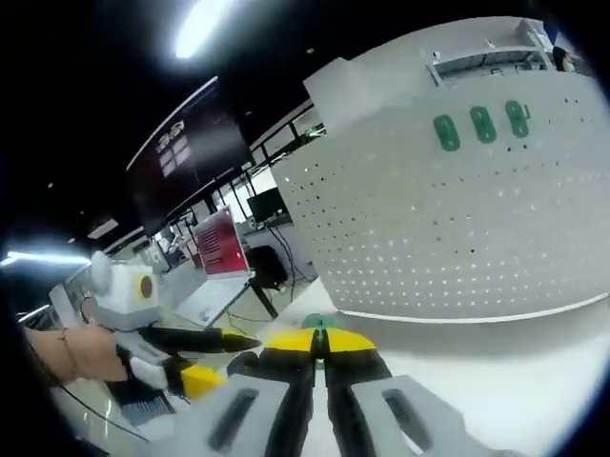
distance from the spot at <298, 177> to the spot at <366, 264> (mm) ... 199
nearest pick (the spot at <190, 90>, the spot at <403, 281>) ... spot at <403, 281>
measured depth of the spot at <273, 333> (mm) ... 493
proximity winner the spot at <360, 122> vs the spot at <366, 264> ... spot at <360, 122>
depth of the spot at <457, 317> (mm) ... 279
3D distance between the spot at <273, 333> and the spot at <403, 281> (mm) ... 372
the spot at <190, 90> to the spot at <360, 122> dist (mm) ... 2516
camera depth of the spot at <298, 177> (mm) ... 355
